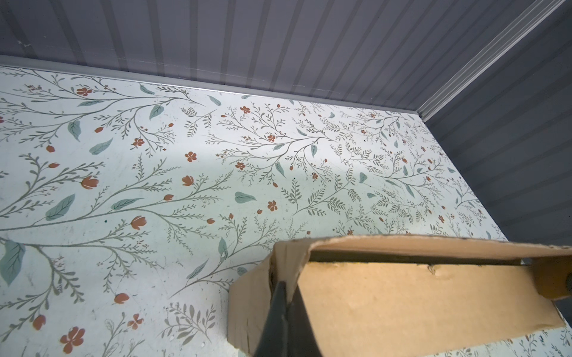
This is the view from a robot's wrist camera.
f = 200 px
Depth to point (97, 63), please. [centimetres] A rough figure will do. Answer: I'd say 34 centimetres.
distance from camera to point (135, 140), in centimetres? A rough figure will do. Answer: That's 29 centimetres.
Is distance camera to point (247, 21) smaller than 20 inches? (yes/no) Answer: yes
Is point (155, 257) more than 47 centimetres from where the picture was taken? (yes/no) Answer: no
